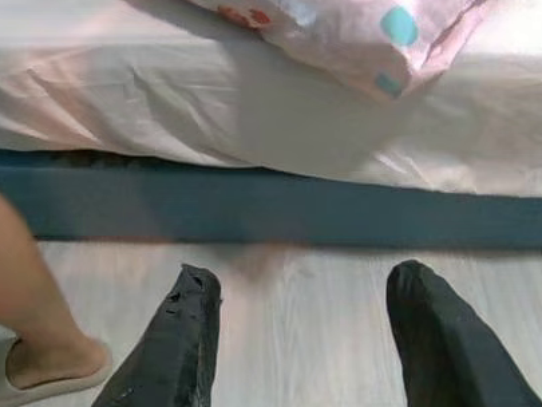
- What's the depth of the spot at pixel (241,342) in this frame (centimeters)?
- 89.2 cm or so.
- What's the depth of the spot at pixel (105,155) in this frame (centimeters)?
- 85.3 cm or so.
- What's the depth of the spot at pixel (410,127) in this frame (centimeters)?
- 78.9 cm or so.
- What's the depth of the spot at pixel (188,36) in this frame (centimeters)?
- 70.8 cm or so.
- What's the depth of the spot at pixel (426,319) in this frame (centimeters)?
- 9.0 cm or so.
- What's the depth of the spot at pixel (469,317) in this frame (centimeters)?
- 8.4 cm or so.
